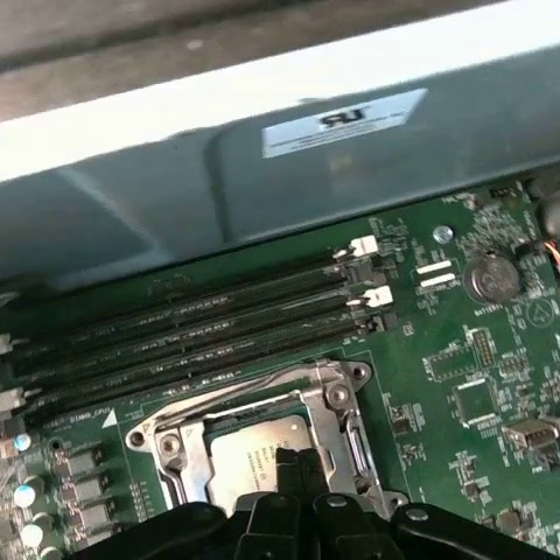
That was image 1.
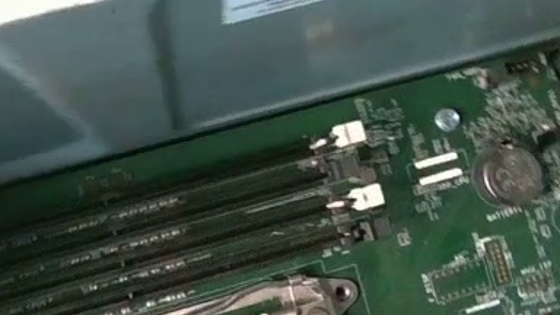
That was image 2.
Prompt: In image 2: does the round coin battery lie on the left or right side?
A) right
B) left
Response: A) right

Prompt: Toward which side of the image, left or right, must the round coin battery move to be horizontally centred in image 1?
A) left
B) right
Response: A) left

